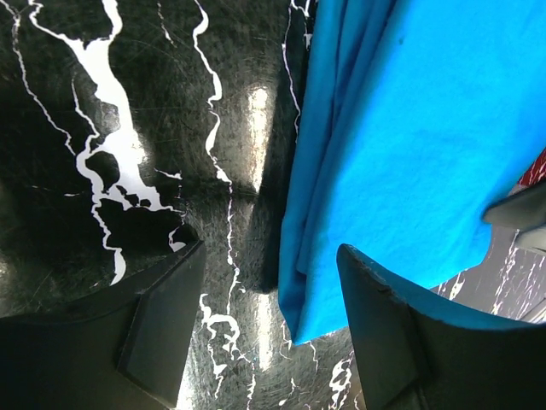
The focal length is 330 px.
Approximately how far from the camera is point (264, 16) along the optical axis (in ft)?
0.421

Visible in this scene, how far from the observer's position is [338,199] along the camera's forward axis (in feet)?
0.489

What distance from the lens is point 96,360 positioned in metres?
0.061

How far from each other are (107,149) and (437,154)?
166mm

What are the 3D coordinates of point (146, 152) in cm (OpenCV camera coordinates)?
(-4.8, -2.1, 12.3)

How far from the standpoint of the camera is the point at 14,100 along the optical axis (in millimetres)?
97

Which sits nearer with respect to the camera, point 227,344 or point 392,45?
point 392,45

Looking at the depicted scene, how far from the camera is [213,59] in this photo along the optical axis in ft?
0.407

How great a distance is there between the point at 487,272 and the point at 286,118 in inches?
14.51

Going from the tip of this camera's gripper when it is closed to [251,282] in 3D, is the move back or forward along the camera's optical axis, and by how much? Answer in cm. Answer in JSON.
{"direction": "forward", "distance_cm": 3.0}

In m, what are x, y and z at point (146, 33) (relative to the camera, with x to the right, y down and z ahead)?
(-0.042, -0.058, 0.109)

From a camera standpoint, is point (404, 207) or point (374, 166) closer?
point (374, 166)

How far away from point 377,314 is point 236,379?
144 millimetres

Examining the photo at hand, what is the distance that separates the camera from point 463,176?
21.1 centimetres

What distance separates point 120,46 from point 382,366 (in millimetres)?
124

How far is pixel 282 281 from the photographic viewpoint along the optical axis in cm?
17.5

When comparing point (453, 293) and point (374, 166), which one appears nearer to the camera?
point (374, 166)

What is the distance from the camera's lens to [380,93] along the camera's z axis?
134mm

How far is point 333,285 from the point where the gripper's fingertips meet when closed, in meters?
0.042

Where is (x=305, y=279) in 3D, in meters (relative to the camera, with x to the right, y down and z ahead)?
(0.017, 0.038, 0.175)

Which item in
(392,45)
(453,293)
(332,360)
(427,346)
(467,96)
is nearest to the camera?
(427,346)

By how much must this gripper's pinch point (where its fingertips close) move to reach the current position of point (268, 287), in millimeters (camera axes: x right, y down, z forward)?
(-1, 25, 39)

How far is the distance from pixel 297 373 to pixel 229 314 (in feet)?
0.318

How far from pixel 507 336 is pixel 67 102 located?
0.124 meters

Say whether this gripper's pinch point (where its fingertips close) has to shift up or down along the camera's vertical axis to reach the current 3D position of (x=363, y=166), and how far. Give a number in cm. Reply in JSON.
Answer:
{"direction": "up", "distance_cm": 3.8}

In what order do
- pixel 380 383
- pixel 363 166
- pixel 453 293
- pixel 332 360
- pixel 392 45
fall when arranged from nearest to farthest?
1. pixel 380 383
2. pixel 392 45
3. pixel 363 166
4. pixel 332 360
5. pixel 453 293

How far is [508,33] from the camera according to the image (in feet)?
0.582
